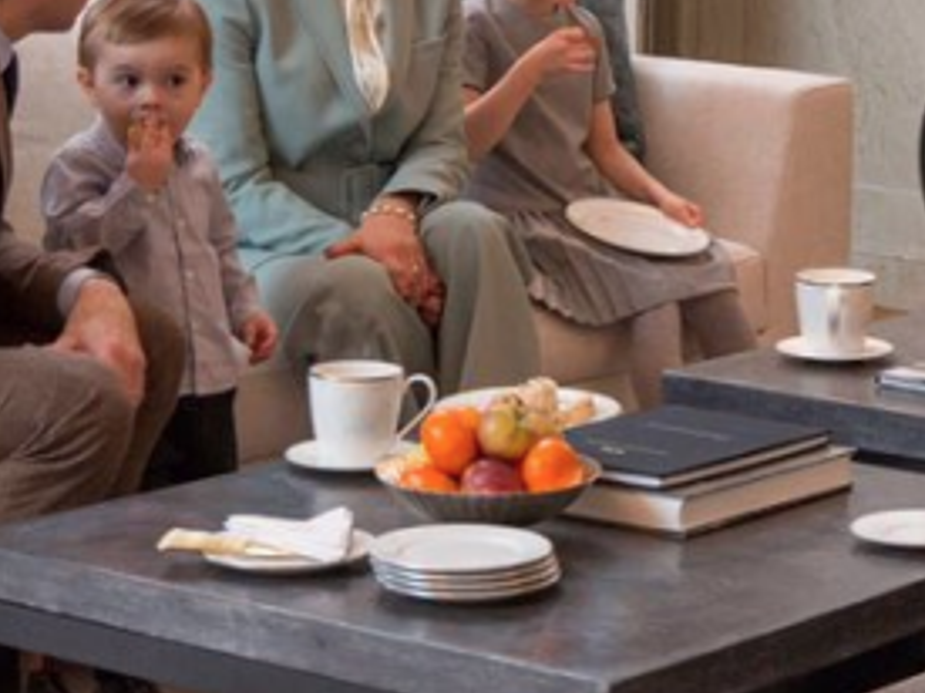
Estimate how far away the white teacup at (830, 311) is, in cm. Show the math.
Edges: (837, 266), (837, 356)
Actual size ≈ 10.0 cm
Apparent size = 356 - 266 = 90 px
Focal length ≈ 3290 px
Distance from the camera = focal length · actual size / apparent size = 3290 · 10.0 / 90 = 365.6 cm
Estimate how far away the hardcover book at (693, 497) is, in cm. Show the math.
Edges: (568, 514), (854, 478)
Actual size ≈ 25.7 cm
Apparent size = √((854 - 568)² + (514 - 478)²) = 288 px
Distance from the camera = focal length · actual size / apparent size = 3290 · 25.7 / 288 = 293.6 cm
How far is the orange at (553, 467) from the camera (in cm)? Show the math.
Edges: (520, 468), (585, 468)
Actual size ≈ 5.6 cm
Apparent size = 585 - 520 = 65 px
Distance from the camera = focal length · actual size / apparent size = 3290 · 5.6 / 65 = 283.4 cm
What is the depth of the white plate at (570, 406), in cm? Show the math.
Edges: (442, 398), (620, 412)
Actual size ≈ 17.0 cm
Apparent size = √((620 - 442)² + (412 - 398)²) = 179 px
Distance from the camera = focal length · actual size / apparent size = 3290 · 17.0 / 179 = 312.5 cm
